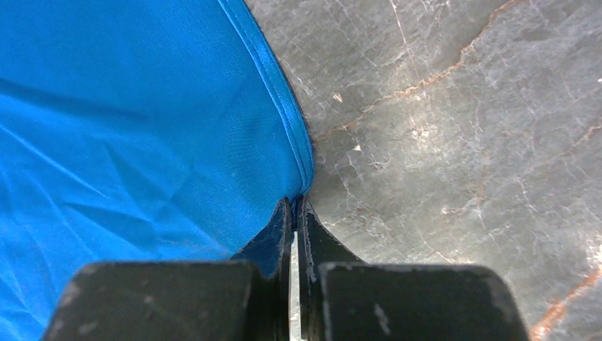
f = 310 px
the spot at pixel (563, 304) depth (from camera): 147 millimeters.
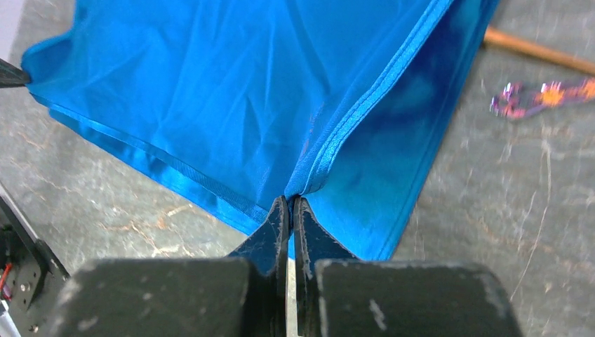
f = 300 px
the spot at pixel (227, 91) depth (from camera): 264 millimeters.
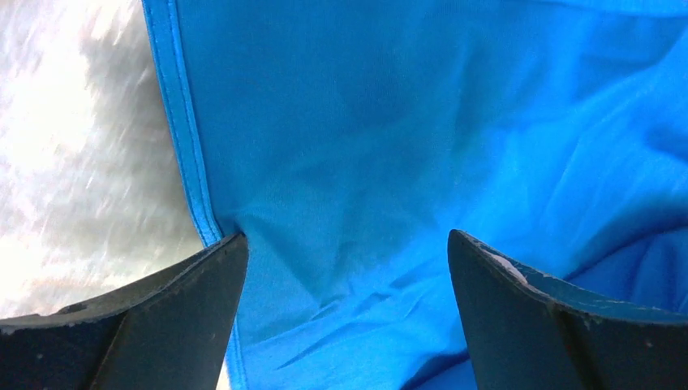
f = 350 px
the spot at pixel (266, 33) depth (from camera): 112 millimeters.
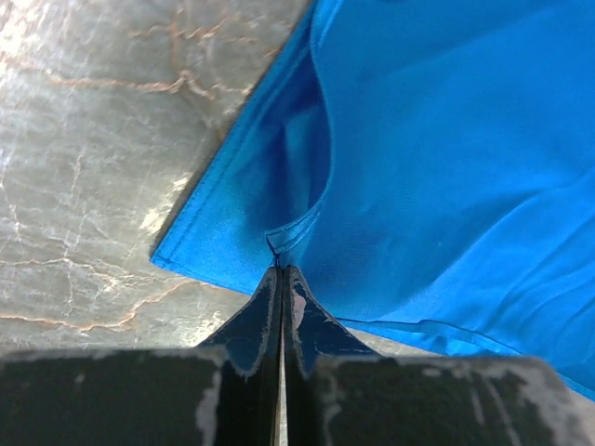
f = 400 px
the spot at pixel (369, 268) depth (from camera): 223 millimeters.
